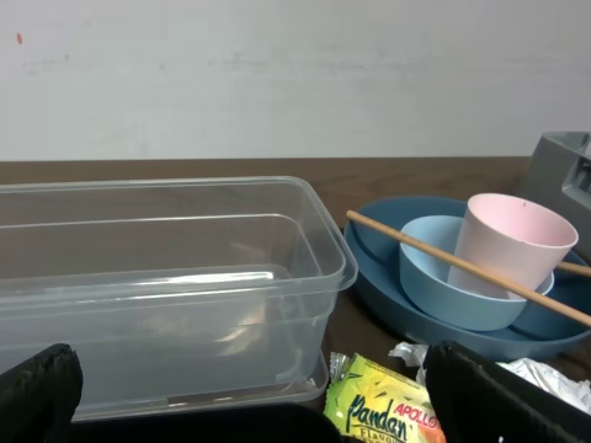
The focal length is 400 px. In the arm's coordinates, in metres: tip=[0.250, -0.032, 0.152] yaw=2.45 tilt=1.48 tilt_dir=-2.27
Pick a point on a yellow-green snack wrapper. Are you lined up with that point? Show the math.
Yellow-green snack wrapper: at (379, 411)
Going straight down, the gripper lands: below the image
Offset right in the image ≈ 0.086 m
Offset up in the image ≈ 0.079 m
Image right, in the arm's axes = (cos(yaw), sin(yaw)) = (cos(2.45), sin(2.45)) = (-0.770, 0.638)
Image up, in the arm's axes = (-sin(yaw), cos(yaw)) = (-0.638, -0.770)
Move = offset right × image right + offset up × image up = 0.086 × (-0.770, 0.638) + 0.079 × (-0.638, -0.770) = (-0.117, -0.006) m
Goal = tip + move = (0.250, -0.032) + (-0.117, -0.006) = (0.133, -0.038) m
Length of the move = √((-0.117)² + (-0.006)²) = 0.117 m
Lined up (within 0.02 m)? 0.117 ≥ 0.02, so no
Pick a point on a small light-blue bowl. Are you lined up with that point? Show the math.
Small light-blue bowl: at (473, 311)
Going straight down, the gripper lands: below the image
Offset right in the image ≈ 0.178 m
Offset up in the image ≈ 0.159 m
Image right, in the arm's axes = (cos(yaw), sin(yaw)) = (cos(2.45), sin(2.45)) = (-0.770, 0.638)
Image up, in the arm's axes = (-sin(yaw), cos(yaw)) = (-0.638, -0.770)
Move = offset right × image right + offset up × image up = 0.178 × (-0.770, 0.638) + 0.159 × (-0.638, -0.770) = (-0.239, -0.009) m
Goal = tip + move = (0.250, -0.032) + (-0.239, -0.009) = (0.011, -0.041) m
Length of the move = √((-0.239)² + (-0.009)²) = 0.239 m
Lined up (within 0.02 m)? 0.239 ≥ 0.02, so no
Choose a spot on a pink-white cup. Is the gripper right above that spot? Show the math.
Pink-white cup: at (500, 250)
Going straight down, the gripper lands: below the image
Offset right in the image ≈ 0.187 m
Offset up in the image ≈ 0.173 m
Image right, in the arm's axes = (cos(yaw), sin(yaw)) = (cos(2.45), sin(2.45)) = (-0.770, 0.638)
Image up, in the arm's axes = (-sin(yaw), cos(yaw)) = (-0.638, -0.770)
Move = offset right × image right + offset up × image up = 0.187 × (-0.770, 0.638) + 0.173 × (-0.638, -0.770) = (-0.254, -0.014) m
Goal = tip + move = (0.250, -0.032) + (-0.254, -0.014) = (-0.004, -0.046) m
Length of the move = √((-0.254)² + (-0.014)²) = 0.254 m
Lined up (within 0.02 m)? 0.254 ≥ 0.02, so no
